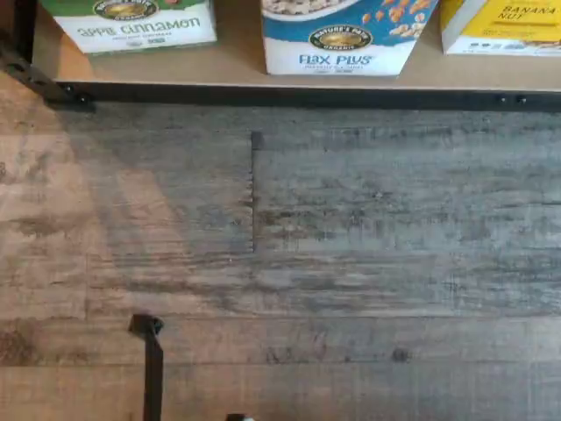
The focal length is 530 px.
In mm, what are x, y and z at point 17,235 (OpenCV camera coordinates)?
(-292, 17, 576)

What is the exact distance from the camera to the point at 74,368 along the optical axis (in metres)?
0.566

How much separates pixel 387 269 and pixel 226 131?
232mm

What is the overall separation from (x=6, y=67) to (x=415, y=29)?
1.138ft

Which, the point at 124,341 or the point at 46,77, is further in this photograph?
the point at 124,341

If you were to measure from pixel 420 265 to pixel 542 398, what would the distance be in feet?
0.614

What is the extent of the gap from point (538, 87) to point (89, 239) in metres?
0.481

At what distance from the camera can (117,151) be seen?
0.580 metres

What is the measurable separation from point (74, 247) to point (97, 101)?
160 mm

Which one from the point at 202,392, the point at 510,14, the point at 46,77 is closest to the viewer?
the point at 510,14

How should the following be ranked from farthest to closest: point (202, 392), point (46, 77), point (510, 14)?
point (202, 392), point (46, 77), point (510, 14)

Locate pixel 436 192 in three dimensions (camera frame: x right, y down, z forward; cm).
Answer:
(16.2, -3.0, 57.5)

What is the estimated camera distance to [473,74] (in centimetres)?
50.7

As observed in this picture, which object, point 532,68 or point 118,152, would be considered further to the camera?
point 118,152

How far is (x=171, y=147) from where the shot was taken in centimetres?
58.0

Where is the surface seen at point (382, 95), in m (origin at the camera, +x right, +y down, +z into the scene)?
(0.094, -0.124, 0.526)

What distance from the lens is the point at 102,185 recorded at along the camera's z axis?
577 millimetres

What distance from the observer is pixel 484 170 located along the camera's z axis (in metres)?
0.577

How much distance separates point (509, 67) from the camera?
1.666 feet

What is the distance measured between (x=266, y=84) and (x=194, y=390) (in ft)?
1.065

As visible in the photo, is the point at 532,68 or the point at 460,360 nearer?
the point at 532,68

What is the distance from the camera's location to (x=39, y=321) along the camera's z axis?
569 mm

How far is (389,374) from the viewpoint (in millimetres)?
562
